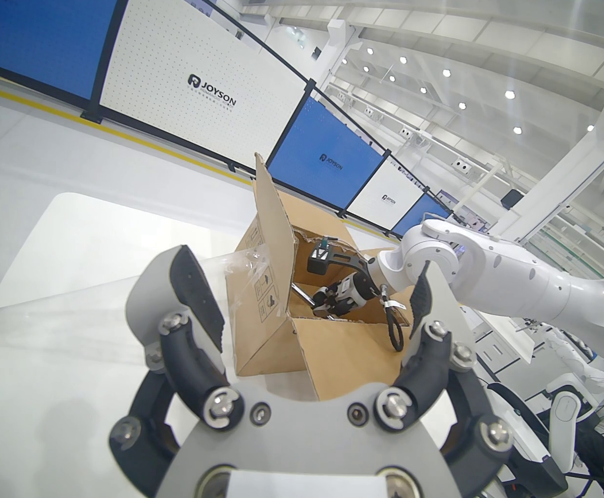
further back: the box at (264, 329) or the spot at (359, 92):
the spot at (359, 92)
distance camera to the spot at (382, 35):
580 cm
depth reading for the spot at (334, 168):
285 cm
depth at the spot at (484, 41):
417 cm
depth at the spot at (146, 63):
163 cm
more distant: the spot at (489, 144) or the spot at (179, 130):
the spot at (489, 144)
